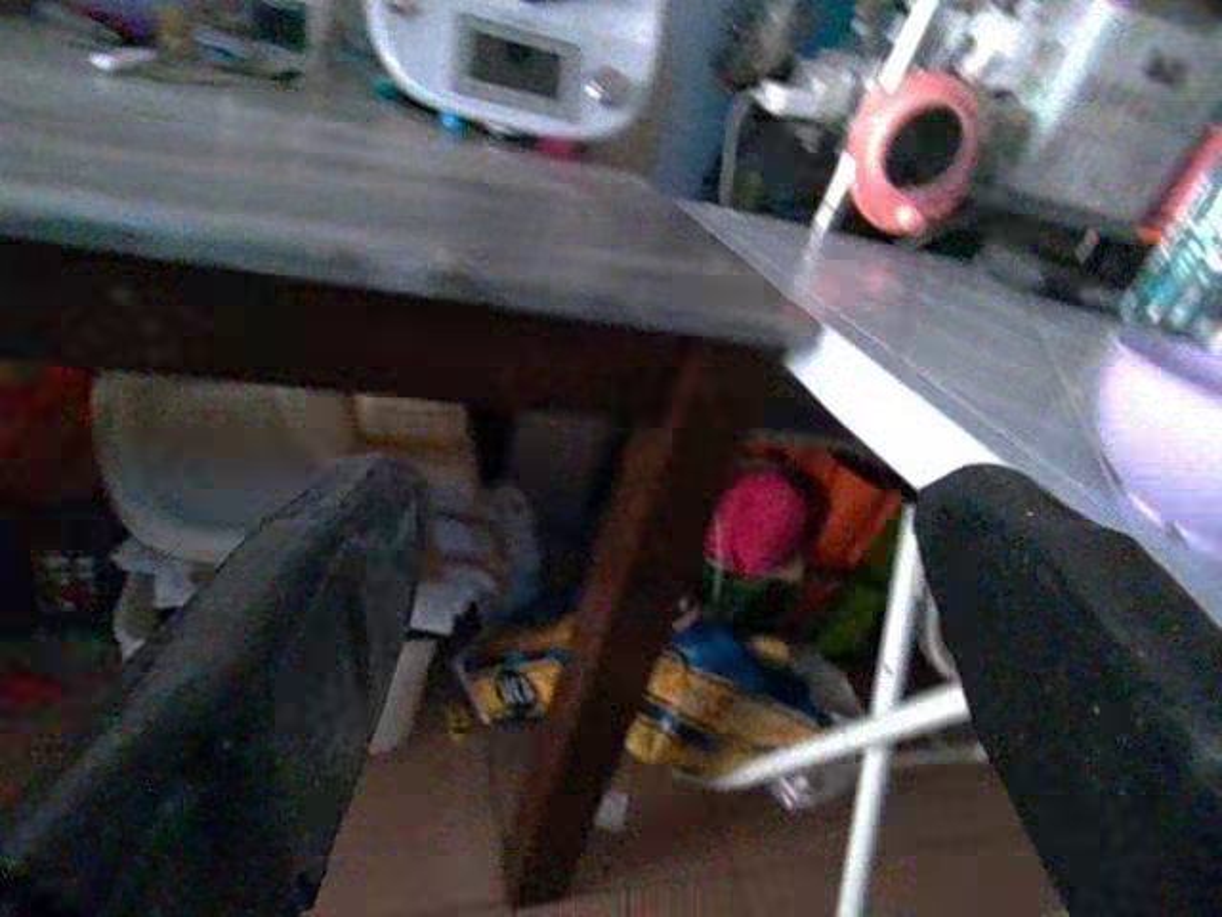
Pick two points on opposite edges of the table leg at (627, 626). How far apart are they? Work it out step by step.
Real span: about 7.1 cm
Edge pixels: (579, 609), (667, 640)
Apparent span = sqrt((667 - 579)^2 + (640 - 609)^2) = 93 px
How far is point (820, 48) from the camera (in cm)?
83.6
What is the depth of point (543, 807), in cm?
68.0
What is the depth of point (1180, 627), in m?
0.064
